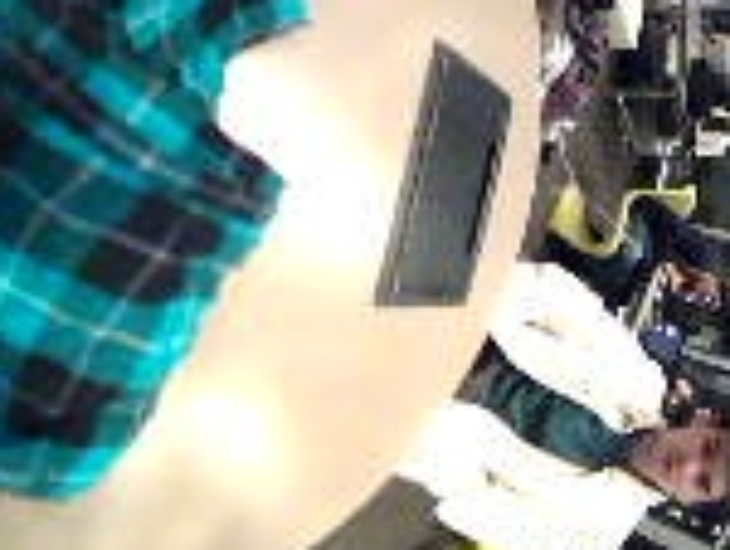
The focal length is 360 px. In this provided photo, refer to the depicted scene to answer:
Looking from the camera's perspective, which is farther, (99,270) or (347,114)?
(347,114)

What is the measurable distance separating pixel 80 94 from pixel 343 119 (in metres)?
0.171

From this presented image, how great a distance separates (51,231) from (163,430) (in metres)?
0.167

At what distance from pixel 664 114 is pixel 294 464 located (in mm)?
3676

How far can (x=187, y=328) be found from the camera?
0.169 meters

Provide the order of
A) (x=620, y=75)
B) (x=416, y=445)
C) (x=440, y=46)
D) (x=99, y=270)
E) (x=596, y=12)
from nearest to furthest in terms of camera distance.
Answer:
(x=99, y=270) < (x=440, y=46) < (x=416, y=445) < (x=596, y=12) < (x=620, y=75)

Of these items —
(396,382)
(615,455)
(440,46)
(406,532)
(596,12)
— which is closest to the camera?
(440,46)

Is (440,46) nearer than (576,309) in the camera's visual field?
Yes

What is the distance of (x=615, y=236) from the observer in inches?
70.83

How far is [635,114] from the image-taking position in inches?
100.21

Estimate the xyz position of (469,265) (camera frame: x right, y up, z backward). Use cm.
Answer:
(11.0, 0.9, -37.6)

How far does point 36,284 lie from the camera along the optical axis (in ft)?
0.344

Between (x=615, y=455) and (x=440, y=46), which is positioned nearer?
(x=440, y=46)

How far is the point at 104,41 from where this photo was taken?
9.9 centimetres

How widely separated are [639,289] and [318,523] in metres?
2.295

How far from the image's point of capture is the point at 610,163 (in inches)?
106.61

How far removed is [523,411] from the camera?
2.381ft

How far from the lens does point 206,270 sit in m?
0.160

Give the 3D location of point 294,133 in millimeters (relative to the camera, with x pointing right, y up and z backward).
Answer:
(-44, 88, -215)

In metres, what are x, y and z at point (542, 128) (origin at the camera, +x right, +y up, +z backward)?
(0.362, 0.285, -0.653)

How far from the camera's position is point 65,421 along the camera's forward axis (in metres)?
0.125

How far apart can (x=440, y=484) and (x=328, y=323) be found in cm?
53.2

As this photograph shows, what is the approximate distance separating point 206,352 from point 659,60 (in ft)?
14.021
